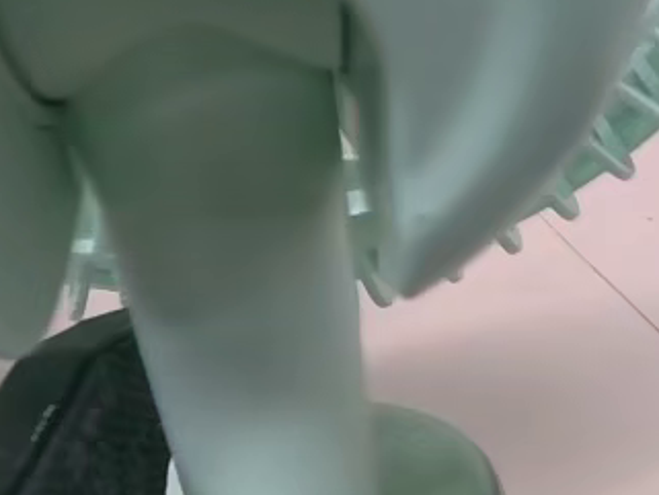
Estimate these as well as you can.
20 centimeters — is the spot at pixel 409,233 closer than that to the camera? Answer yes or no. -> yes
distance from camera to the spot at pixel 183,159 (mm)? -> Close to 62 millimeters.
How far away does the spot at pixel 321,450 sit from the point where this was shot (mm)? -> 79 millimeters or so.
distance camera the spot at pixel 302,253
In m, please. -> Estimated at 0.067 meters.
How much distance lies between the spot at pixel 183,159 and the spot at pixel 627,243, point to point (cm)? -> roughly 26.5 centimeters
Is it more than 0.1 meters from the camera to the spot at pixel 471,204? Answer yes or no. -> no
